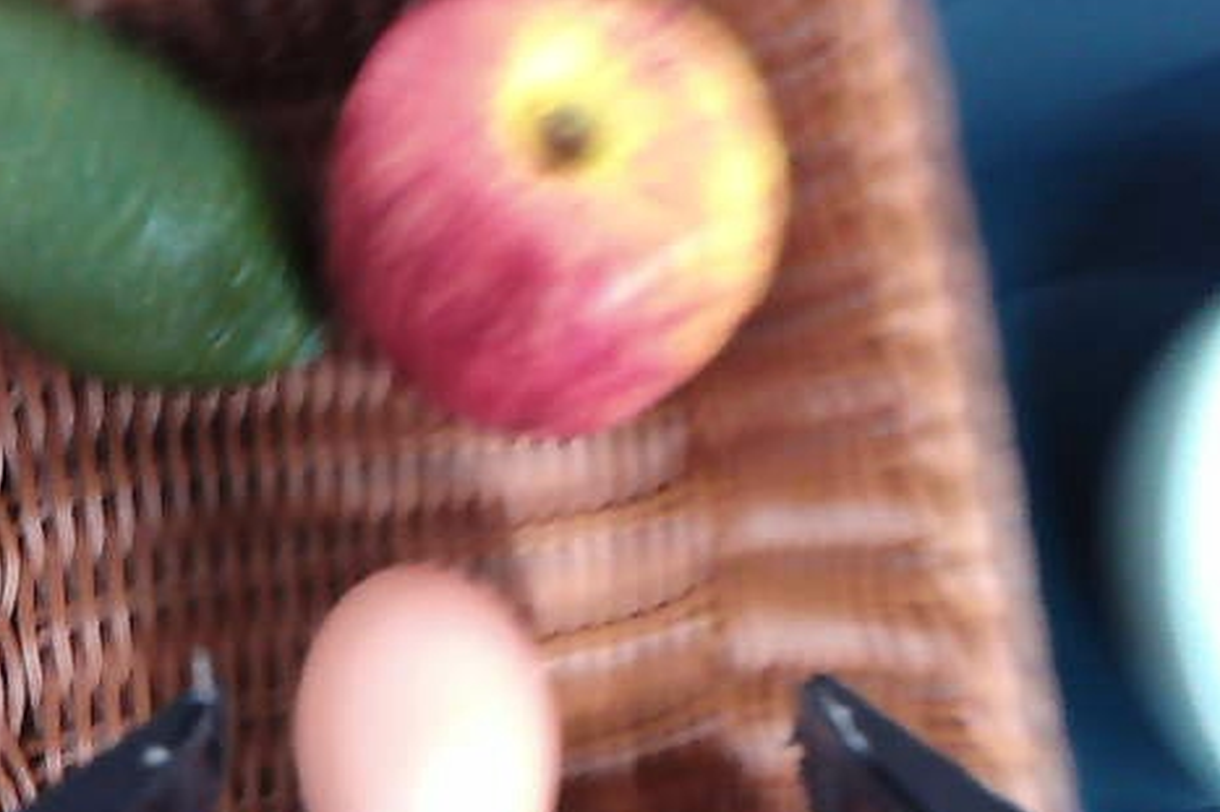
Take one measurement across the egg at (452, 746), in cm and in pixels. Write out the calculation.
True span ≈ 4.5 cm
Edges: (293, 746), (560, 746)
Span in pixels = 560 - 293 = 267 px
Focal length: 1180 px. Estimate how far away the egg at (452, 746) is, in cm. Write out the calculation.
Depth = focal length * true span / span in pixels = 1180 * 4.5 / 267 = 19.9 cm
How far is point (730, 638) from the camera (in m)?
0.231
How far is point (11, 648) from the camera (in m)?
0.214
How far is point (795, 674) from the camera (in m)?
0.217
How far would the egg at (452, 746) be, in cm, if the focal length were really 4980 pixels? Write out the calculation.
Depth = focal length * true span / span in pixels = 4980 * 4.5 / 267 = 83.9 cm
